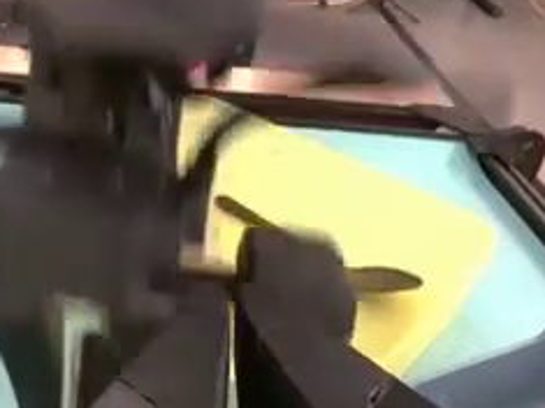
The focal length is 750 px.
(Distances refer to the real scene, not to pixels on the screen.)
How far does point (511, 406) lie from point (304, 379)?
1.284 feet

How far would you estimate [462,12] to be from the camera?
4.380m

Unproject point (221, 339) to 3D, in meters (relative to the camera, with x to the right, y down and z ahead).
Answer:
(-0.006, 0.015, 0.085)

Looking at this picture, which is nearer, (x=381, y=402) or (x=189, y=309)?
(x=381, y=402)

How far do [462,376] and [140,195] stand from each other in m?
0.252

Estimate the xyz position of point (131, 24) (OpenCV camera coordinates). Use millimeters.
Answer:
(-34, -43, 177)

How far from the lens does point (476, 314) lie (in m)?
0.533

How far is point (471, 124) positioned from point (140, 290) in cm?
63.0

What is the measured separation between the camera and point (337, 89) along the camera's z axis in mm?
805

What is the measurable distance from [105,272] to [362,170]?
1.358 feet

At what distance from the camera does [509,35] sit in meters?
4.127

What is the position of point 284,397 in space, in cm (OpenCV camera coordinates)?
(0.1, 2.1, 8.1)

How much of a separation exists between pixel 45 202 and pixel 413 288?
333 mm

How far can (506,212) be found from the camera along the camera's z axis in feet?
2.188

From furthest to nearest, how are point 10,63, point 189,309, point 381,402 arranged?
point 10,63 > point 189,309 > point 381,402

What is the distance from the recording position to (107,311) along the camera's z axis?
20.5 cm

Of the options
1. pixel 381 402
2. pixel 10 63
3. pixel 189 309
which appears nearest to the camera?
pixel 381 402

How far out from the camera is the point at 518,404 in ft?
1.442

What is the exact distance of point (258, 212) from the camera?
0.596 m

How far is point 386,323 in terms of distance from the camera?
47.9 cm

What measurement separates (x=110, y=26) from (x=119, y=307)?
0.247 feet
